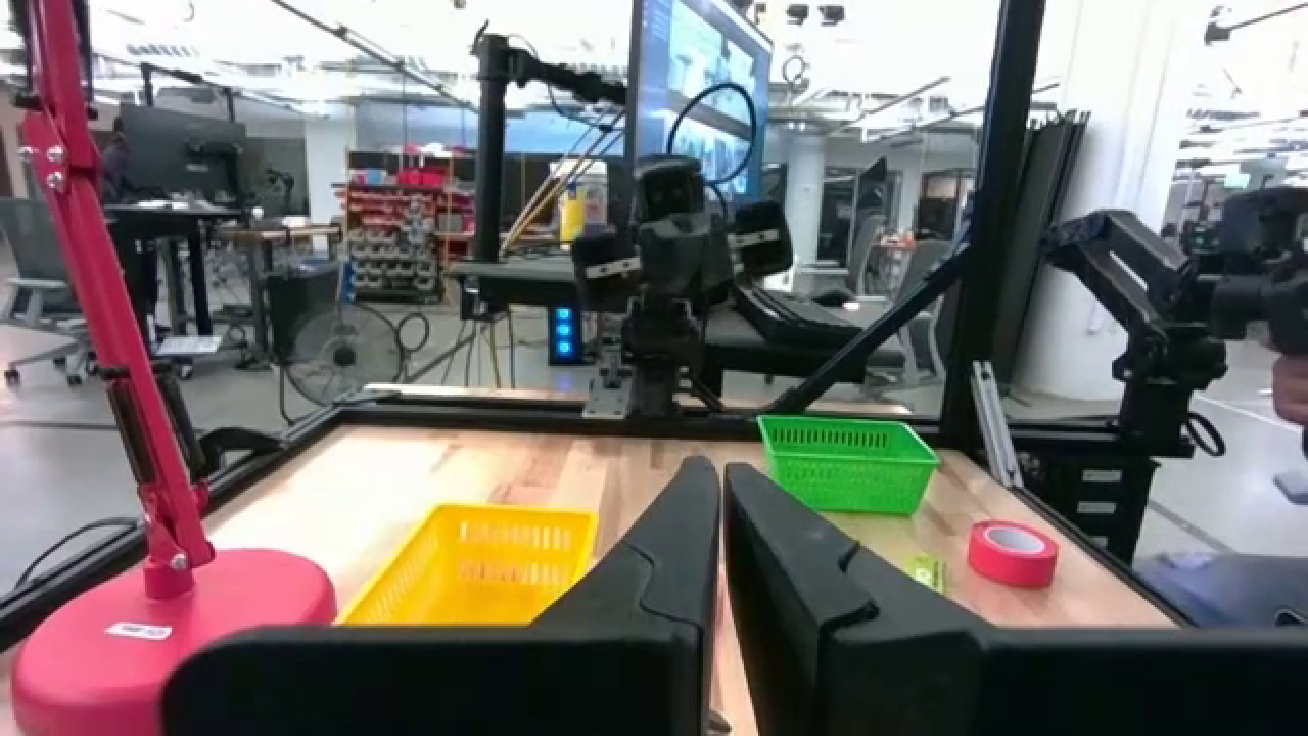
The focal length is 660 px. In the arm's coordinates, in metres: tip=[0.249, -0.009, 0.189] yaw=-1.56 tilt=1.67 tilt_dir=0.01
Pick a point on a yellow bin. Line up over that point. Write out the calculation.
Yellow bin: at (487, 561)
Where the gripper would land: below the image
Offset right in the image ≈ -0.120 m
Offset up in the image ≈ 0.305 m
Image right, in the arm's axes = (cos(yaw), sin(yaw)) = (cos(-1.56), sin(-1.56)) = (0.011, -1.000)
Image up, in the arm's axes = (-sin(yaw), cos(yaw)) = (1.000, 0.011)
Move = offset right × image right + offset up × image up = -0.120 × (0.011, -1.000) + 0.305 × (1.000, 0.011) = (0.304, 0.123) m
New position = tip + move = (0.249, -0.009) + (0.304, 0.123) = (0.553, 0.114) m
Length of the move = √(0.304² + 0.123²) = 0.328 m
Already lined up (within 0.02 m)? 0.328 ≥ 0.02, so no
